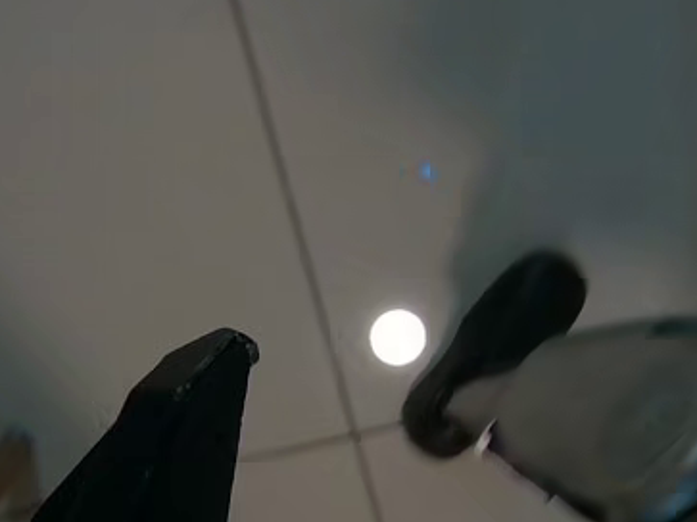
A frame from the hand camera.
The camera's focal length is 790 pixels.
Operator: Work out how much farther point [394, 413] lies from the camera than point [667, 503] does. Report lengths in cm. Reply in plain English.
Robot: Just about 39.6 centimeters.
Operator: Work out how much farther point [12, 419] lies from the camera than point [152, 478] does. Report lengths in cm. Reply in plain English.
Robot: Just about 60.6 centimeters.
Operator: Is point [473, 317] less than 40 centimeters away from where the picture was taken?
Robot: No
